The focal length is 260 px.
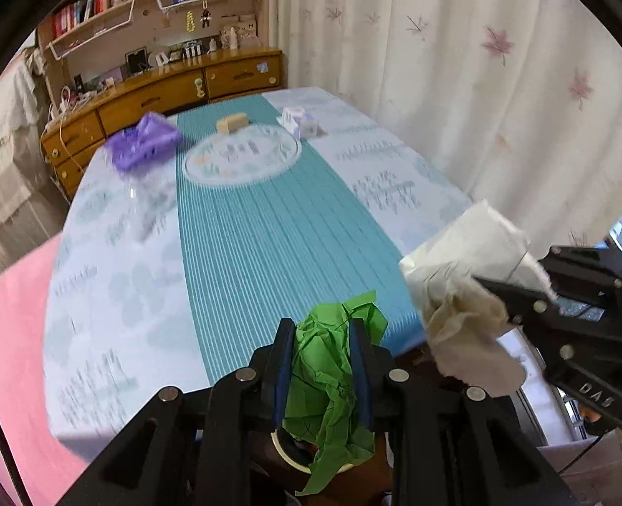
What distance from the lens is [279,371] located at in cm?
7.8

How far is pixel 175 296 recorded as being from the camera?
23.4 cm

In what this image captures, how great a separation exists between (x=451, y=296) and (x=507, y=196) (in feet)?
1.192

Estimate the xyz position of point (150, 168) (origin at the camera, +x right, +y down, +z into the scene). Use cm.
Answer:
(-28.6, -15.3, 37.7)

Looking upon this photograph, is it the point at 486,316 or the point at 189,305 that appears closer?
the point at 486,316

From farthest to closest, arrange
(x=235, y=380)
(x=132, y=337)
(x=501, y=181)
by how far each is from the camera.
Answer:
(x=501, y=181)
(x=132, y=337)
(x=235, y=380)

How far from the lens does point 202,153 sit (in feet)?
1.305

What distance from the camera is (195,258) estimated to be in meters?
0.264

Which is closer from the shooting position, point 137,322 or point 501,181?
point 137,322

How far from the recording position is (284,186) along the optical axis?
34.1cm

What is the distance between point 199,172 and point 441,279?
37.7cm

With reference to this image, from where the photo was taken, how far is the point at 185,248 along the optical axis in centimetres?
27.2

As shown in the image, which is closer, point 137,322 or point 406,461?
point 406,461

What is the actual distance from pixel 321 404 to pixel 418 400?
0.061 metres

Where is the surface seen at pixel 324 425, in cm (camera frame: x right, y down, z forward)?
(0.6, 8.1, 10.1)

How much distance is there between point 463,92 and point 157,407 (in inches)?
20.39

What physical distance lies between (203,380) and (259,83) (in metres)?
1.143

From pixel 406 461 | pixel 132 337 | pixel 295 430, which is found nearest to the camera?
pixel 406 461

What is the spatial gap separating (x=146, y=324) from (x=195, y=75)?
3.381ft

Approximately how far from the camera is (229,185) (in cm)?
34.1

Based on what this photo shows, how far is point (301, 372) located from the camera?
0.106 m

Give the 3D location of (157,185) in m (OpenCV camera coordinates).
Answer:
(-0.243, -0.109, 0.345)

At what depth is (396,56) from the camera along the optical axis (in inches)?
16.24
